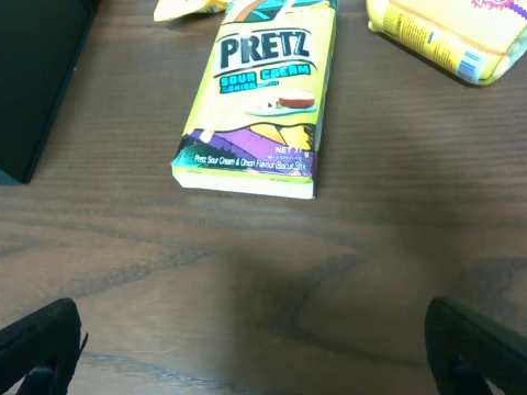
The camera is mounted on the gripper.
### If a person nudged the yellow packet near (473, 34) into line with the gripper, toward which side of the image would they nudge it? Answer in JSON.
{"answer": "left"}

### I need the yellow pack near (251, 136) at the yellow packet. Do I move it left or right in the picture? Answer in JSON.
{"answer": "right"}

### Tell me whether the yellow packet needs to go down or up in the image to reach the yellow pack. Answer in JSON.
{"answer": "down"}

